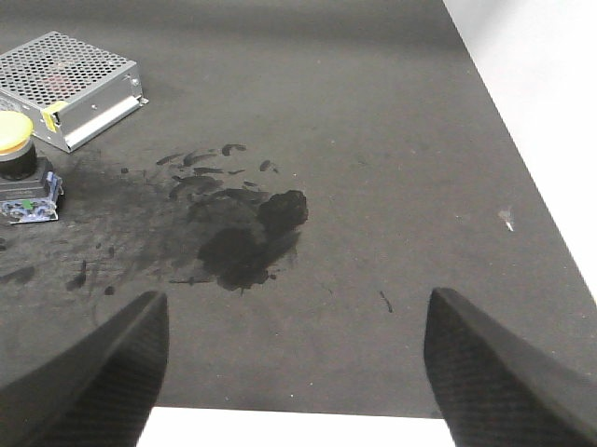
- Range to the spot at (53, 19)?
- Roughly 56.3cm
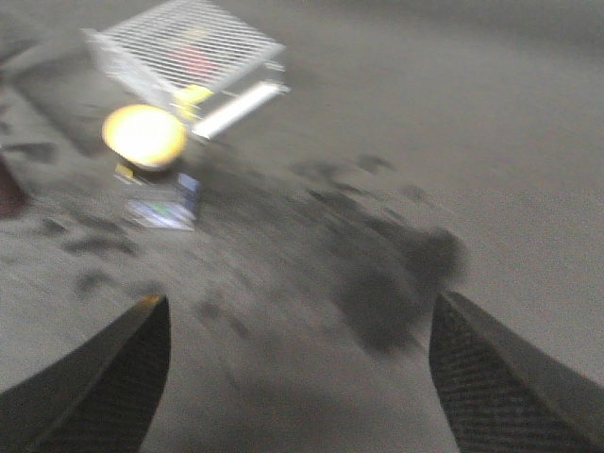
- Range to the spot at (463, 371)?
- Roughly 10.2cm
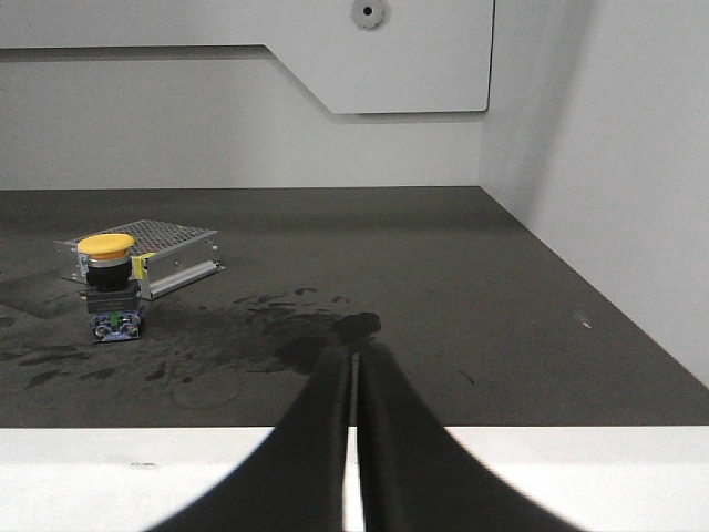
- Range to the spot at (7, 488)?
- Roughly 23.9cm
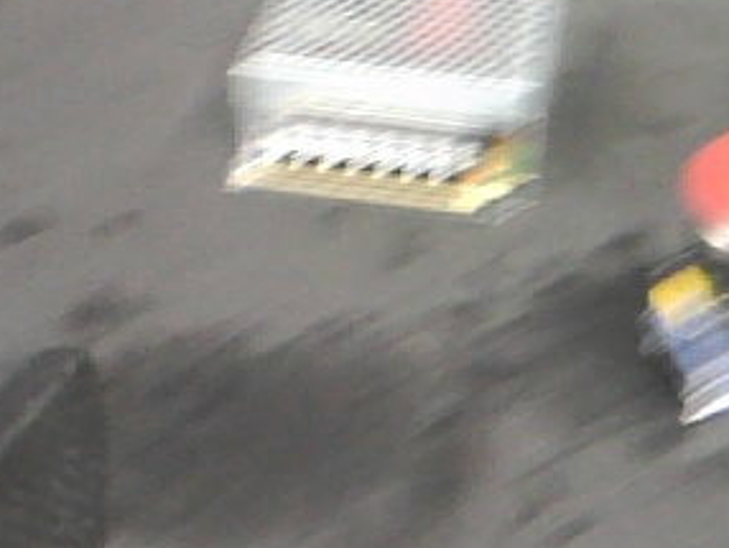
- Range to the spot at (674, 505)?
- Roughly 34.2cm
